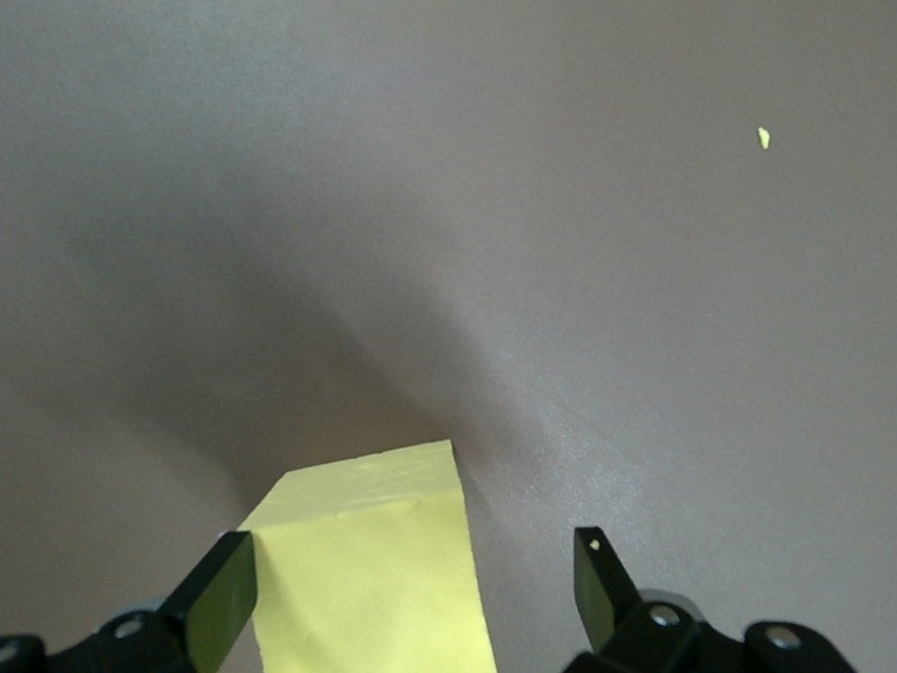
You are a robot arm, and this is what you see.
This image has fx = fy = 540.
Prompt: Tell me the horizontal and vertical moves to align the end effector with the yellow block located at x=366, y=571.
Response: 1.2 cm left and 0.1 cm down.

